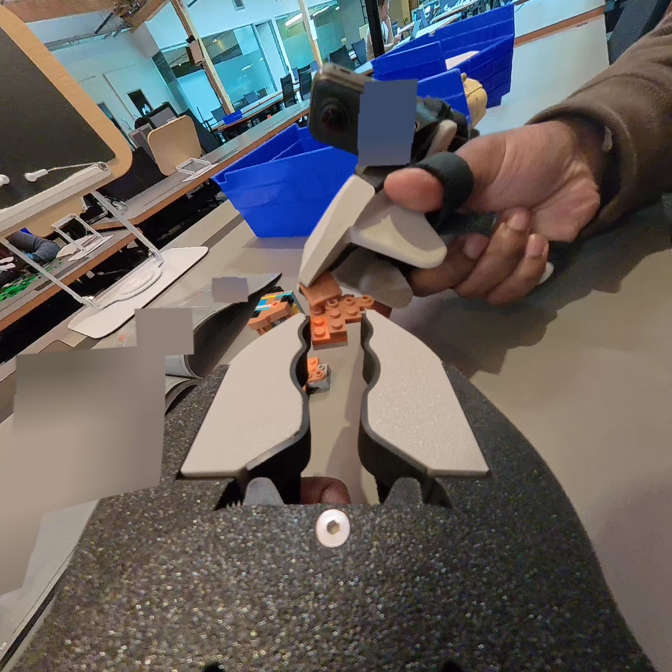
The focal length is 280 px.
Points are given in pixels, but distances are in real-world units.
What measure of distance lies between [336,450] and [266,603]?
13.8cm

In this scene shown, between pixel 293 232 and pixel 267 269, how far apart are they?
0.079 meters

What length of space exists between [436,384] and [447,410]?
0.034ft

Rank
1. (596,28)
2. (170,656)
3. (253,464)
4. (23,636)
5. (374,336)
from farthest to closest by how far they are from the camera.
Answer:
(596,28) → (23,636) → (374,336) → (253,464) → (170,656)

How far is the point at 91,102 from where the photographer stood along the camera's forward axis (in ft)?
1.471

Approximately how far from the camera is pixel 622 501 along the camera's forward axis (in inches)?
4.69

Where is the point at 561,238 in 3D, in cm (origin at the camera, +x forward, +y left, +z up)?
(16.9, -13.5, 5.9)

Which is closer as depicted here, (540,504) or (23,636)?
(540,504)

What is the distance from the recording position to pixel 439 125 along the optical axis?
15.6 centimetres

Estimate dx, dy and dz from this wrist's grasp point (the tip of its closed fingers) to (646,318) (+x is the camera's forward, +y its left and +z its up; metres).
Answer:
(0.024, -0.186, 0.001)

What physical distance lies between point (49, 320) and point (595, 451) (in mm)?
1969

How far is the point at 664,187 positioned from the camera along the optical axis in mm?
177

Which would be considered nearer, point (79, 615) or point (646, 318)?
point (79, 615)

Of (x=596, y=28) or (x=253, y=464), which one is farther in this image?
(x=596, y=28)

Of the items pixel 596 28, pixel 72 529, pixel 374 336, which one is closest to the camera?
pixel 374 336

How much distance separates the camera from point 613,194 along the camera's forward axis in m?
0.174

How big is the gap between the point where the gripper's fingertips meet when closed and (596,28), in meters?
1.577

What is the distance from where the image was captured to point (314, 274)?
13.3 cm

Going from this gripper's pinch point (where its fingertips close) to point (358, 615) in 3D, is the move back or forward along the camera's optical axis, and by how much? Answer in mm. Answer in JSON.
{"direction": "back", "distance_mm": 104}

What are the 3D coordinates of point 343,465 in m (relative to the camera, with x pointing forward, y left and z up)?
(0.167, -0.004, -0.077)

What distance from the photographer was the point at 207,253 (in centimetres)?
49.7

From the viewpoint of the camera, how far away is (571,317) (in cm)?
18.5

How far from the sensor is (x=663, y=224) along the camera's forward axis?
0.212 m

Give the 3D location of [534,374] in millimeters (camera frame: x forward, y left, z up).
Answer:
(168, -118, -23)

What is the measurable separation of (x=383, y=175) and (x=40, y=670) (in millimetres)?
170

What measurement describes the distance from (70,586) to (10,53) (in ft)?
2.225

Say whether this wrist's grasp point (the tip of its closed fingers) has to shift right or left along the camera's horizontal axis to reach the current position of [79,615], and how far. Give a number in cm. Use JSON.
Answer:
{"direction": "left", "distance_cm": 3.9}
